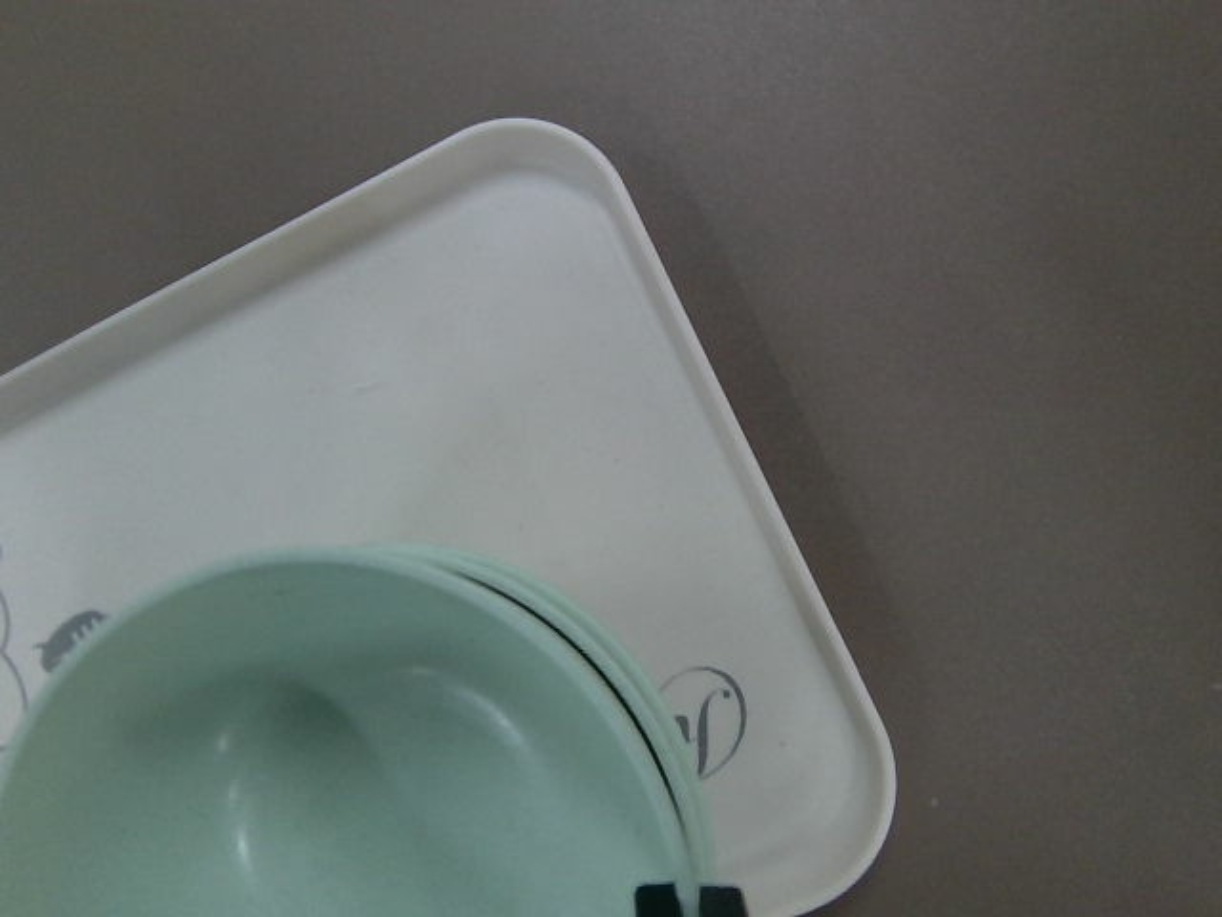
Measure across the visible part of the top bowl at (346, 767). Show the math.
Physical span: about 15.0 cm
Edges: (20, 734), (676, 734)
Span in the image = 676 - 20 = 656 px
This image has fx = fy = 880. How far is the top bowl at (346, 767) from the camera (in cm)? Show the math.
Distance from the camera = focal length * physical span / span in the image = 880 * 15.0 / 656 = 20.1 cm
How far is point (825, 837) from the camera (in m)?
0.225
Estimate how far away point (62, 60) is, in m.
0.279
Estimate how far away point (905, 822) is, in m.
0.226
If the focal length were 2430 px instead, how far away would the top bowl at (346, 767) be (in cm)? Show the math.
Distance from the camera = focal length * physical span / span in the image = 2430 * 15.0 / 656 = 55.6 cm
